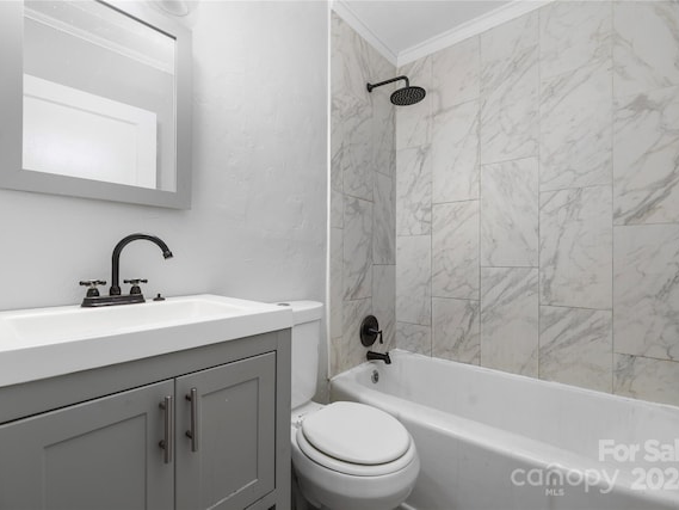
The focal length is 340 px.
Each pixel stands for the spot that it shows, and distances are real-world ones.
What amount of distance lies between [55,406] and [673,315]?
7.14 ft

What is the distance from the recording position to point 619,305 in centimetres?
162

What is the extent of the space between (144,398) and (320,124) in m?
1.55

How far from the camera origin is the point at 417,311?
2263 millimetres

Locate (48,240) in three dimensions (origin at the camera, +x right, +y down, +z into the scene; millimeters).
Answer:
(-818, -40, 957)

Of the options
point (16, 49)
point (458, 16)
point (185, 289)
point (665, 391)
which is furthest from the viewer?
point (458, 16)

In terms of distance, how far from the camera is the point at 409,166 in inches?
91.2

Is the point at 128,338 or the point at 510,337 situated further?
the point at 510,337

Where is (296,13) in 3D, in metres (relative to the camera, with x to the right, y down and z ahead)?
(-0.21, -1.20, 1.69)

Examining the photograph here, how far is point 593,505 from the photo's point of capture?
1.04 m

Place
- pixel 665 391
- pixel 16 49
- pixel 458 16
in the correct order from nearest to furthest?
pixel 16 49
pixel 665 391
pixel 458 16

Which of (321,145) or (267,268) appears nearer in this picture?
(267,268)

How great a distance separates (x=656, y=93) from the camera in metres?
1.54

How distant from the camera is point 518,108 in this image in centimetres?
190

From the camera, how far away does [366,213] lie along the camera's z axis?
2.11m

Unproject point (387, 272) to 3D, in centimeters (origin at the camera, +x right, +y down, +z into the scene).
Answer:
(32, 12, 229)

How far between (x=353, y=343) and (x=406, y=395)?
1.62 ft

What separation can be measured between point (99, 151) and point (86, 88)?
0.61 feet

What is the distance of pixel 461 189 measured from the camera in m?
2.08

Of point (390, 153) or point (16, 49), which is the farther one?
point (390, 153)

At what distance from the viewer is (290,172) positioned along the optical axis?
5.45 ft

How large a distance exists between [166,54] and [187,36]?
0.36 feet

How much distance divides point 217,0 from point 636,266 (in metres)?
2.16
